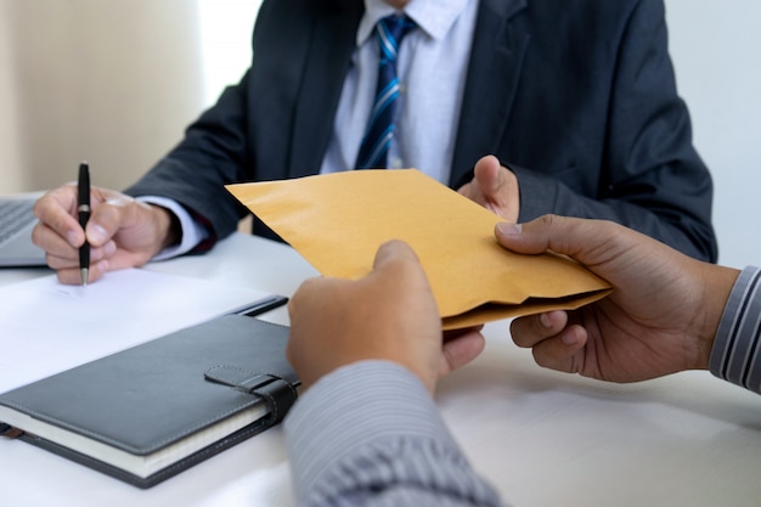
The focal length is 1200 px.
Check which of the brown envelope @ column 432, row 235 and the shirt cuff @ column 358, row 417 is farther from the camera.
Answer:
brown envelope
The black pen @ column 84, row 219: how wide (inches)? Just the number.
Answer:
0.4
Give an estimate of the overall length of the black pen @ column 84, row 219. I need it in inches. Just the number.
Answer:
4.7
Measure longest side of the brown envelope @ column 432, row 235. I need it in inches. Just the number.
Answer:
11.3
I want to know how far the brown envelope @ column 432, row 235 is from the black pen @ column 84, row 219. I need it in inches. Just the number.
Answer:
15.8
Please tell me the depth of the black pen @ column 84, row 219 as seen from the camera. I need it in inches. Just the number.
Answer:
44.6
